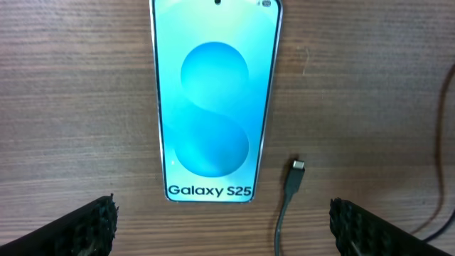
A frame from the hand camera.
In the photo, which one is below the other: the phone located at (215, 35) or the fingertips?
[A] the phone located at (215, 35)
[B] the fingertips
B

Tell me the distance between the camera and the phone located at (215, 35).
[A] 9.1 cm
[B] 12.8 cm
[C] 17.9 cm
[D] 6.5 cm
B

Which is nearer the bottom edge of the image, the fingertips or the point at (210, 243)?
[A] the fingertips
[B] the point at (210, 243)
B

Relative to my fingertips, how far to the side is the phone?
0.6 cm to the left

